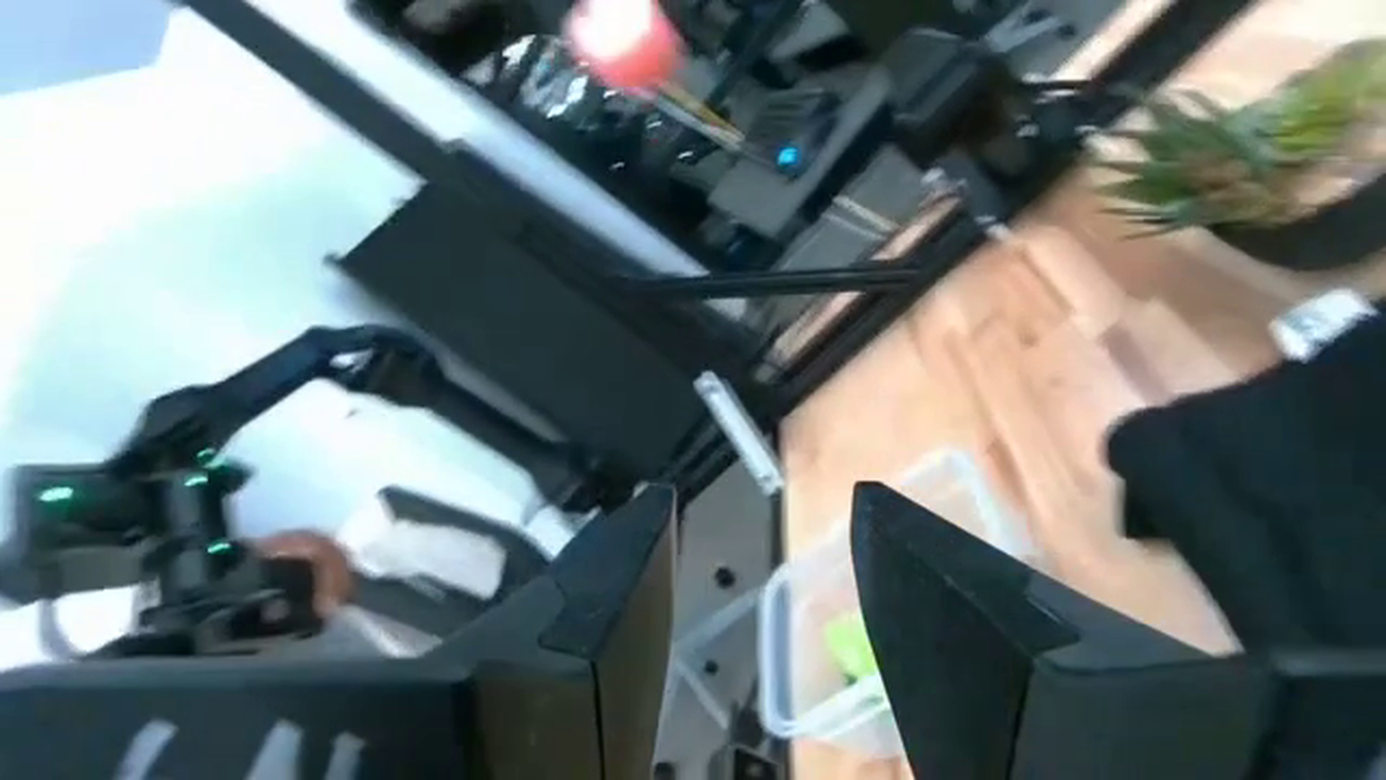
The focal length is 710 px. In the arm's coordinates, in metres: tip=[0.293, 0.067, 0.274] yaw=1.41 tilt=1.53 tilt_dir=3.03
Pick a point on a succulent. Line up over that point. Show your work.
Succulent: pixel (1224, 161)
Spot straight below the gripper: below the image
Offset right in the image ≈ 0.179 m
Offset up in the image ≈ 0.279 m
Image right, in the arm's axes = (cos(yaw), sin(yaw)) = (cos(1.41), sin(1.41)) = (0.160, 0.987)
Image up, in the arm's axes = (-sin(yaw), cos(yaw)) = (-0.987, 0.160)
Move = offset right × image right + offset up × image up = 0.179 × (0.160, 0.987) + 0.279 × (-0.987, 0.160) = (-0.247, 0.221) m
Goal = tip + move = (0.293, 0.067) + (-0.247, 0.221) = (0.046, 0.288) m
Length of the move = √((-0.247)² + 0.221²) = 0.331 m
Already lined up (within 0.02 m)? 0.331 ≥ 0.02, so no
